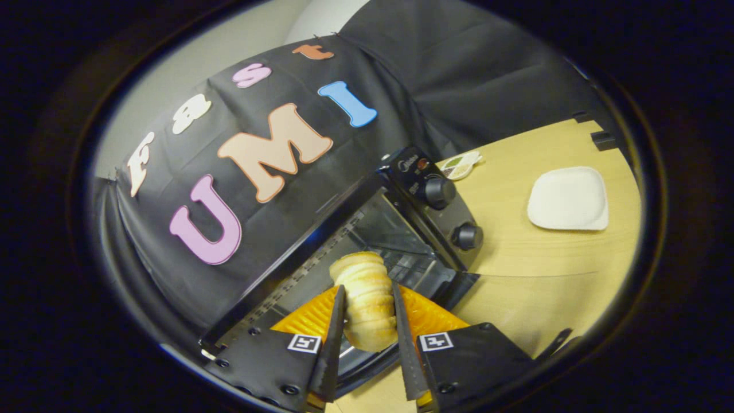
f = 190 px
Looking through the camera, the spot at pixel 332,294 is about 5.0 in away.
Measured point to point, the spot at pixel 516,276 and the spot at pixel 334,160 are 25.8 in apart.
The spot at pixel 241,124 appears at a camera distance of 20.0 in.
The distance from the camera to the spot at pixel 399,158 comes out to 6.4 in.
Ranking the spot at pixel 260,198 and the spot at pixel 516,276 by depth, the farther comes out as the spot at pixel 260,198.
